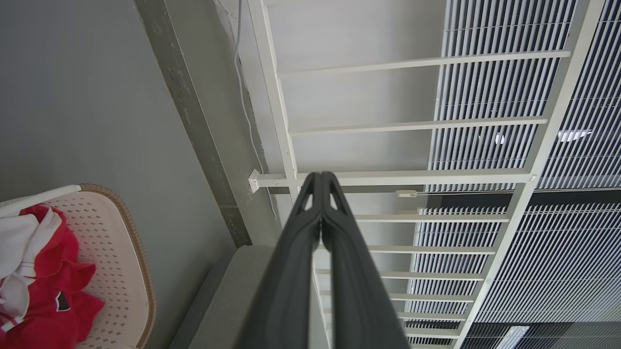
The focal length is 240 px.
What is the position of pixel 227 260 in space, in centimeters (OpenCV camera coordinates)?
(-25.0, 25.8, 72.7)

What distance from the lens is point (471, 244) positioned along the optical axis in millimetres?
1067

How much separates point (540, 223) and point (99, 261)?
1446 mm

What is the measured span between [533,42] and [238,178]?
975mm

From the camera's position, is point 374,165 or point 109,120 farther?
point 374,165

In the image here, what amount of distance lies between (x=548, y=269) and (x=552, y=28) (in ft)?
3.683

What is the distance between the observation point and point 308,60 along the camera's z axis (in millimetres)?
878

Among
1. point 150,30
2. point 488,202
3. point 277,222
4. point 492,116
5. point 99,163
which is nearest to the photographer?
point 99,163

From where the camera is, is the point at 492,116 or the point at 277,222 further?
the point at 277,222

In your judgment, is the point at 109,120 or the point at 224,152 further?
the point at 224,152

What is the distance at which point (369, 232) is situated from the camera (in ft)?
4.038

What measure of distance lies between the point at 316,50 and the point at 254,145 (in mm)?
429

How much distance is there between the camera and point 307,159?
113.5cm

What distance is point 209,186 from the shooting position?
0.779 metres

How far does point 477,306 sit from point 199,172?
1.350 meters

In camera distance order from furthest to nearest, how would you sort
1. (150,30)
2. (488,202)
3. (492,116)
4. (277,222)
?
(277,222), (488,202), (492,116), (150,30)

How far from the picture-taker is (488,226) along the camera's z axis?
3.277 ft

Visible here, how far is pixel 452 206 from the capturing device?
99.0 cm

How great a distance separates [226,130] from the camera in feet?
2.494

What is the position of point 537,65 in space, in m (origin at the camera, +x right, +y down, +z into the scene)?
(0.650, -0.311, 0.642)

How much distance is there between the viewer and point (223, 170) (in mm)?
742

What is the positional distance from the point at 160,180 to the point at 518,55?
3.121 feet

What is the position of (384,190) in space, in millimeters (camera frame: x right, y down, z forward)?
(328, 72, 1070)
